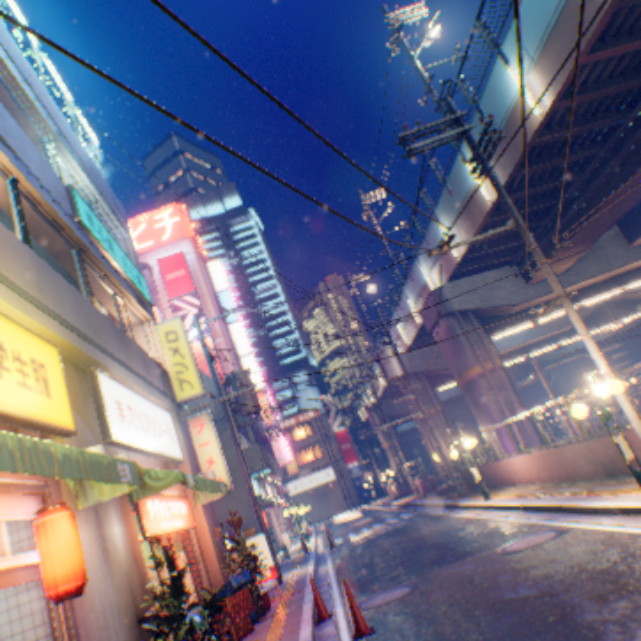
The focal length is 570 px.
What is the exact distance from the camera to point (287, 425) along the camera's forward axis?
73.9 meters

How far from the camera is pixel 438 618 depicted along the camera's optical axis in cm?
909

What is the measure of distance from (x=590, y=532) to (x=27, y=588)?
31.7 ft

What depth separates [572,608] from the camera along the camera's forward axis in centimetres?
746

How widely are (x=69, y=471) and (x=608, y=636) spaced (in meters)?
5.59

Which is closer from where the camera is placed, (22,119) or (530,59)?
(22,119)

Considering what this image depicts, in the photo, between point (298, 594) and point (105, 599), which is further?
point (298, 594)

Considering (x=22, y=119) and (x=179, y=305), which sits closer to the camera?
(x=22, y=119)

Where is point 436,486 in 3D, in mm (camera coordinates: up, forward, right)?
(-10803, 39082, 7371)

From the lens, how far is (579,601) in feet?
25.0

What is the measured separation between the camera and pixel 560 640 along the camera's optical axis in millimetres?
6584

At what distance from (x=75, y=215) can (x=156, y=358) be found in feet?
19.3

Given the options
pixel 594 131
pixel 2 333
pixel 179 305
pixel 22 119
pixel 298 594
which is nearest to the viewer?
pixel 2 333

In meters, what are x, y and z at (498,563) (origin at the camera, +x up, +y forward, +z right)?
(-4.56, 11.39, 3.27)

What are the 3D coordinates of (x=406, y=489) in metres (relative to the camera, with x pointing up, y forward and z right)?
(-14.11, 49.69, 6.89)

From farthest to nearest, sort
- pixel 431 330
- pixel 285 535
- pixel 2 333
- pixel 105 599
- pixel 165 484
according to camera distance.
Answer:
pixel 285 535 → pixel 431 330 → pixel 165 484 → pixel 105 599 → pixel 2 333

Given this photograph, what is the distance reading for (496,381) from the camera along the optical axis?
27844 mm

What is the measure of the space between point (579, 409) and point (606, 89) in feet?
32.0

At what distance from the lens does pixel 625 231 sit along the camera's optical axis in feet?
95.2

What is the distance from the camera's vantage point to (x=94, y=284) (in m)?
13.3

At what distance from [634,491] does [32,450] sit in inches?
472

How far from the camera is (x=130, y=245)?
57.1 feet

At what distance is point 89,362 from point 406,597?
293 inches
